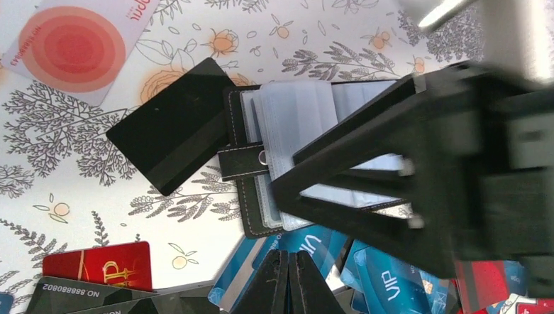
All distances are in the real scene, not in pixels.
pixel (67, 145) ↔ pixel (67, 35) distance	6.7 centimeters
pixel (67, 145) observed depth	18.0 centimeters
pixel (381, 297) camera distance	22.8 centimeters
distance from camera to pixel (460, 203)	10.0 centimeters
measured depth of pixel (514, 267)	27.8 centimeters
distance between pixel (514, 267) and pixel (367, 229)	25.0 centimeters
distance from pixel (460, 203) to pixel (496, 161)	1.7 centimeters
